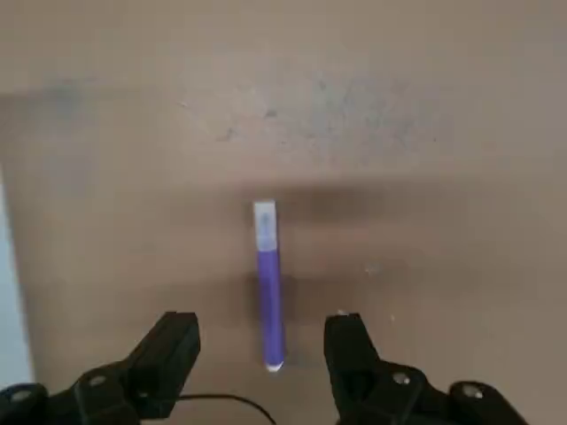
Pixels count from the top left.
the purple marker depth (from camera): 25 centimetres
